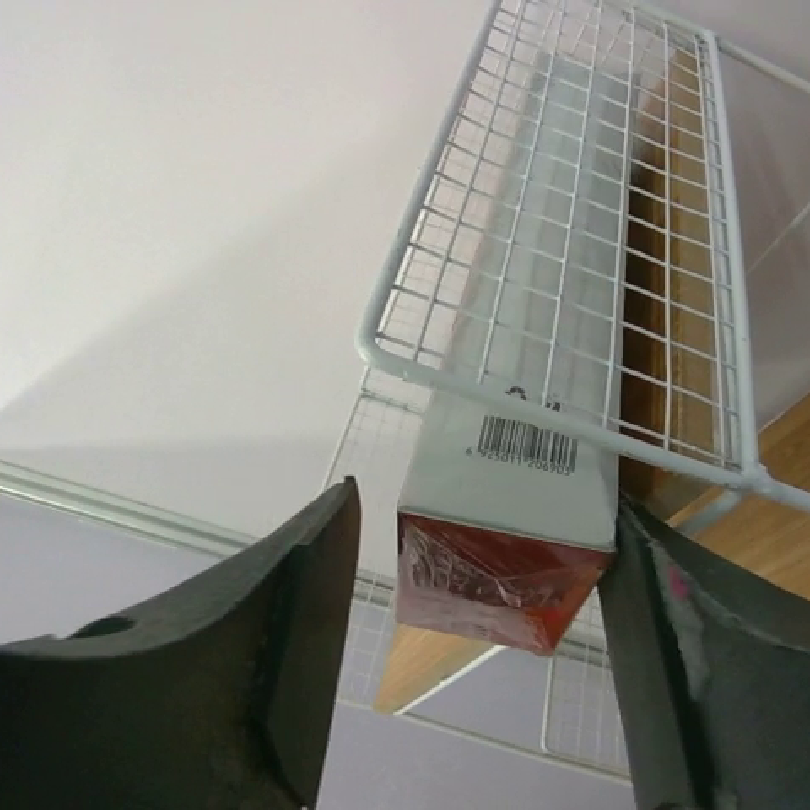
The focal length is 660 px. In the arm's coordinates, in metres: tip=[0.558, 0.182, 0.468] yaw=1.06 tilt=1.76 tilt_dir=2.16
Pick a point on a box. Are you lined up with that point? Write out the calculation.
Box: pixel (505, 507)
Where the gripper would land, going straight down: right of the picture
Error right in the picture: about 0.015 m, after correcting for the viewing angle (in raw pixels, the point is left of the landing spot)
Error up in the picture: about -0.029 m
Picture right, in the arm's axes = (cos(yaw), sin(yaw)) = (cos(1.06), sin(1.06)) = (0.489, 0.872)
Picture up, in the arm's axes = (-sin(yaw), cos(yaw)) = (-0.872, 0.489)
Move = error right * picture right + error up * picture up = 0.015 * (0.489, 0.872) + (-0.029) * (-0.872, 0.489) = (0.033, -0.001) m
Goal = tip + move = (0.558, 0.182) + (0.033, -0.001) = (0.591, 0.181) m
Distance to move = sqrt(0.033^2 + (-0.001)^2) = 0.033 m
Lined up (within 0.02 m)? 0.033 >= 0.02, so no
